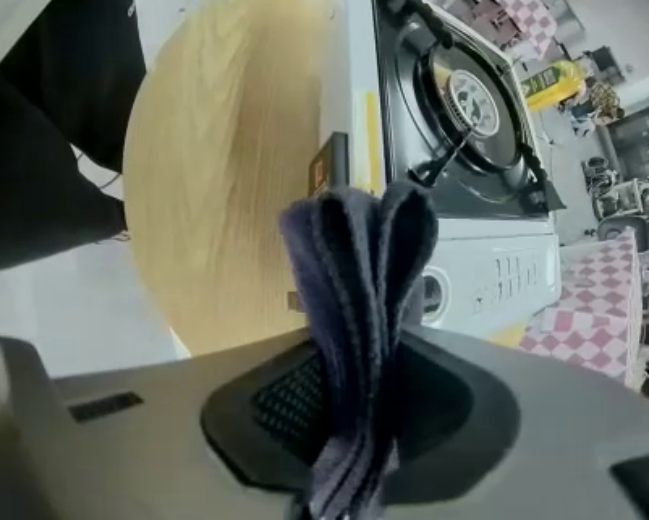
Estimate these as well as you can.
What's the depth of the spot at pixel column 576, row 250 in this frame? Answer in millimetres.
roughly 1029 millimetres
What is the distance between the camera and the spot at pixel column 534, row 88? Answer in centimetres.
roughly 22.7 centimetres
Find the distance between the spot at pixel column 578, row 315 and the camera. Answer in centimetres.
roughly 62.3 centimetres
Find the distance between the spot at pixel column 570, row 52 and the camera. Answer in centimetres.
roughly 233.7 centimetres
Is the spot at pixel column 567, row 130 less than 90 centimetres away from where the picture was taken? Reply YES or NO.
NO
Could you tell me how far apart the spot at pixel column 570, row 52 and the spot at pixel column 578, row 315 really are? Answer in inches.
roughly 254.6 inches
